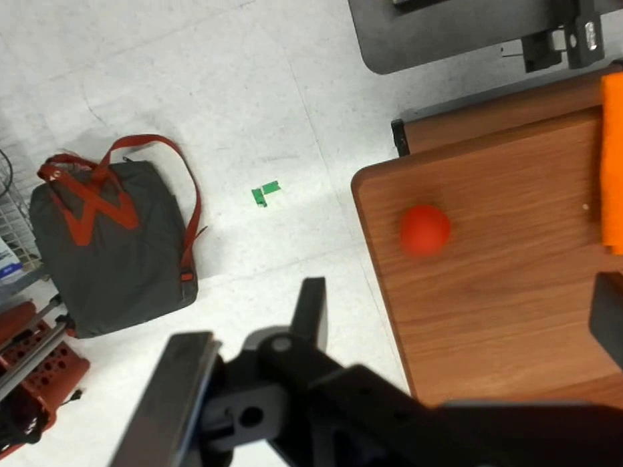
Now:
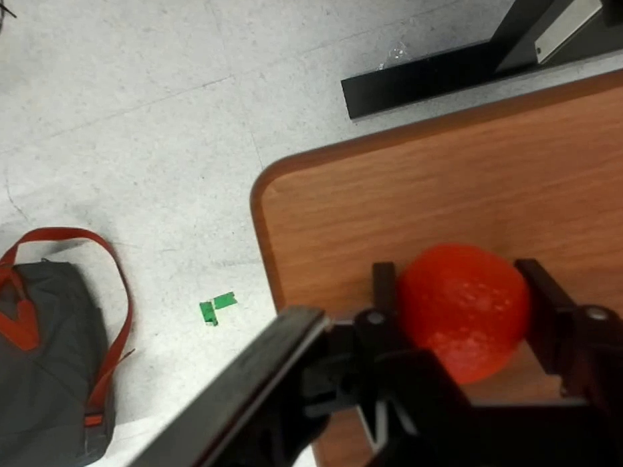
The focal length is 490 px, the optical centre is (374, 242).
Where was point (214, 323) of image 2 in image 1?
[264, 205]
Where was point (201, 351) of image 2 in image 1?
[255, 225]
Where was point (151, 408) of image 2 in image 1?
[222, 268]
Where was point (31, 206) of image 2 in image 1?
[107, 114]
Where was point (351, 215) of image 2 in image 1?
[401, 197]
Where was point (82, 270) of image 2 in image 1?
[156, 166]
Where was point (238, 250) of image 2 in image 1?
[279, 147]
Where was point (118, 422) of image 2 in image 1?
[199, 278]
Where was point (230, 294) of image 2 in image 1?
[275, 182]
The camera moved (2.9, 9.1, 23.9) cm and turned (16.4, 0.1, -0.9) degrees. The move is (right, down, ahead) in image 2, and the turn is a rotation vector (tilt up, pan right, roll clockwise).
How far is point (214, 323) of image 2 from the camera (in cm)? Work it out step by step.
Same point in image 1: (264, 205)
Lens distortion: small
Corrected for the turn = (264, 205) rotated by (-16.4, -0.1, 0.9) degrees = (260, 345)
Parallax in x = 260 − 214 = 46 px
Pixels from centre = 260 − 374 = -114 px
Depth = (focal length × move right − pixels from centre × move ahead) / parallax = (490 × 2.9 − (-114) × 23.9) / 46 = (1421 − (-2724.6)) / 46 = 4145.6 / 46 = 90.1 cm
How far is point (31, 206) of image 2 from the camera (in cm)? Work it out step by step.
Same point in image 1: (107, 114)
Lens distortion: small
Corrected for the turn = (107, 114) rotated by (-16.4, -0.1, 0.9) degrees = (116, 253)
Parallax in x = 116 − 31 = 85 px
Pixels from centre = 116 − 374 = -258 px
Depth = (focal length × move right − pixels from centre × move ahead) / parallax = (490 × 2.9 − (-258) × 23.9) / 85 = (1421 − (-6166.2)) / 85 = 7587.2 / 85 = 89.3 cm
